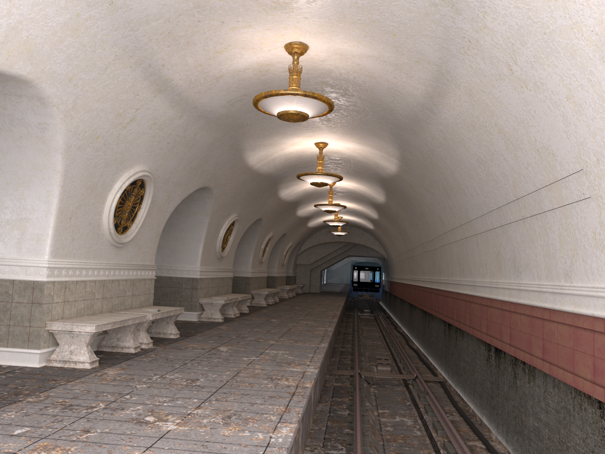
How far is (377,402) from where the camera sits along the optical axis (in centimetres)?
985

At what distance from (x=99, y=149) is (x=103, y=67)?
129 cm

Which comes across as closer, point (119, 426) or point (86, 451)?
point (86, 451)

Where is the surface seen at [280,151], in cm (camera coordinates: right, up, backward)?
(-49, 166, -1153)

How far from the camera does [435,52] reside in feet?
17.9

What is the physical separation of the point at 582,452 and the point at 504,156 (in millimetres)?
3092

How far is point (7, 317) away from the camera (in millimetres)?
6061

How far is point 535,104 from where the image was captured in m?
4.65

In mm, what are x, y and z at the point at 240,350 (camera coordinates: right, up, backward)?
(-928, -1861, -7878)

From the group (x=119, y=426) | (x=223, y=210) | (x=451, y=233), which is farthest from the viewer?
(x=223, y=210)

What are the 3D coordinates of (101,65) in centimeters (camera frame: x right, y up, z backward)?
(-207, 166, -541)

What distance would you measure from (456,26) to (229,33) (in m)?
2.58

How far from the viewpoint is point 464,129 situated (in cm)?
656

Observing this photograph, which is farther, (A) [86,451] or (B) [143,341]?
(B) [143,341]

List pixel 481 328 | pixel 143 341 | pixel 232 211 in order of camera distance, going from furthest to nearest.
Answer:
pixel 232 211
pixel 481 328
pixel 143 341

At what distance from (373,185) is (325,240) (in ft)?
51.9

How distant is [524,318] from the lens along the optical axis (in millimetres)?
6251

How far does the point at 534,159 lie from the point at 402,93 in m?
2.39

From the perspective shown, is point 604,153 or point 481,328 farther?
point 481,328

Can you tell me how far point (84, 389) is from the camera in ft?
16.5

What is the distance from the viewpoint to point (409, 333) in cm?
1993

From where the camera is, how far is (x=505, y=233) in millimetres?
6895

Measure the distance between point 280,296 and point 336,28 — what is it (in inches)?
741
